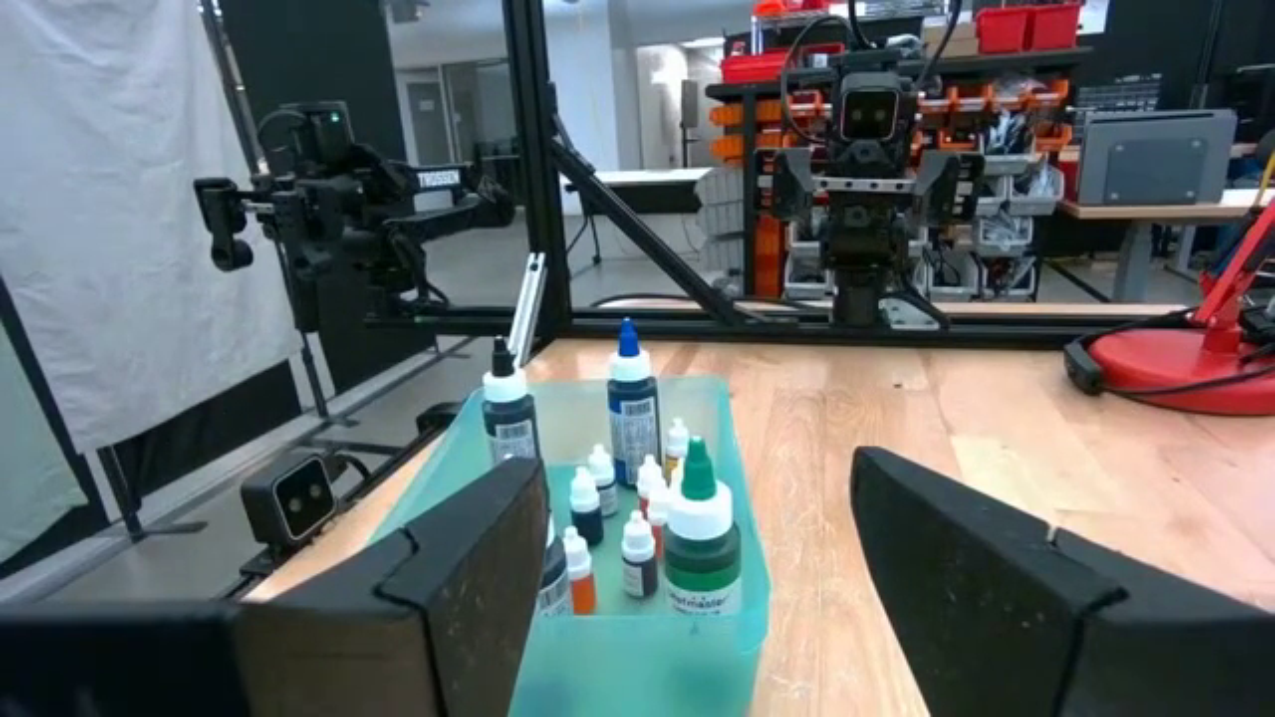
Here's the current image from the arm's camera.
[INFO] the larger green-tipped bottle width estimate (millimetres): 27
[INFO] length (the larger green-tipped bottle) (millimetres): 71
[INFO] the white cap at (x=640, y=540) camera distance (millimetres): 353
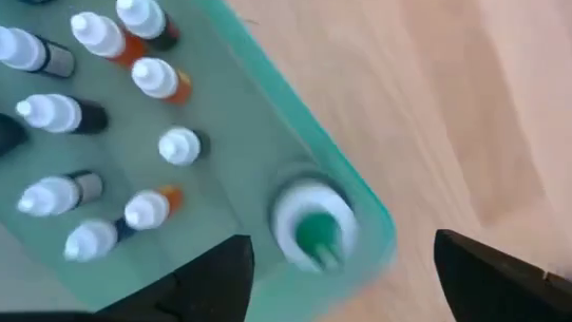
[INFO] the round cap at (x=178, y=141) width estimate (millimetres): 19
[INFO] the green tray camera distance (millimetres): 200
